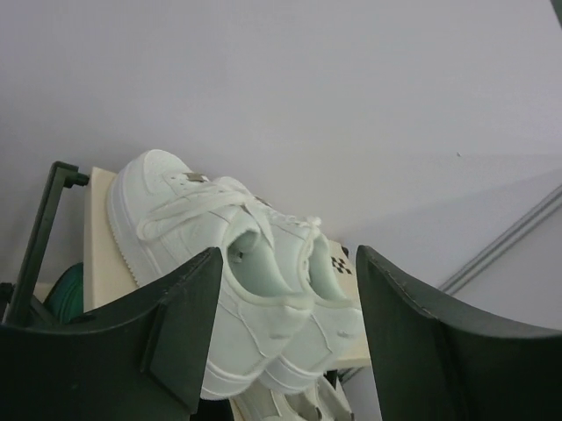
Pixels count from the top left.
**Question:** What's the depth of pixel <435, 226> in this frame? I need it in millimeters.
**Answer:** 762 mm

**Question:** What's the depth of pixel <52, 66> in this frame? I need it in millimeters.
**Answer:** 356 mm

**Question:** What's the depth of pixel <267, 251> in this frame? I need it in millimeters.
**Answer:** 298 mm

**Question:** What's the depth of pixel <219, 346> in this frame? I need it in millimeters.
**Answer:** 244 mm

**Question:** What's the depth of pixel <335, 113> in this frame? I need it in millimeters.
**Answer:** 499 mm

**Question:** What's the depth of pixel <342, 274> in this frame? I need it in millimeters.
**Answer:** 595 mm

